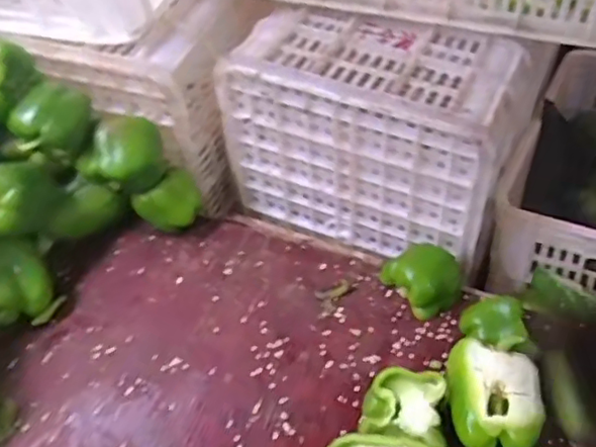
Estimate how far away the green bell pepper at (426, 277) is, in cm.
75.6
